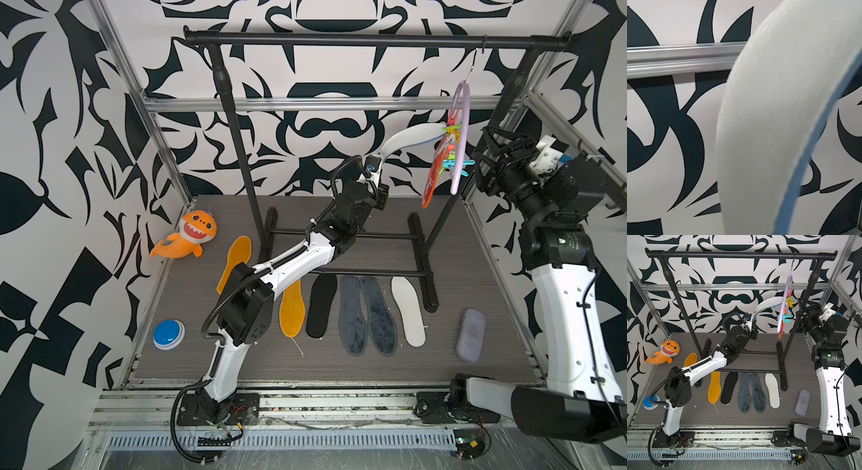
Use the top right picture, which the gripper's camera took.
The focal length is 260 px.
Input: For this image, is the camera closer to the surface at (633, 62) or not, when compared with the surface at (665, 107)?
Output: Yes.
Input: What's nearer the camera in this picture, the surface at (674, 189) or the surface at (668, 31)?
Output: The surface at (668, 31).
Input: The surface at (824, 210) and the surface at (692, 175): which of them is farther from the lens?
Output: The surface at (824, 210).
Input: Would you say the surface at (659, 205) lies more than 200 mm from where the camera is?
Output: Yes.
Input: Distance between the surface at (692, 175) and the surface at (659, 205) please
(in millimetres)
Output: 65 mm.
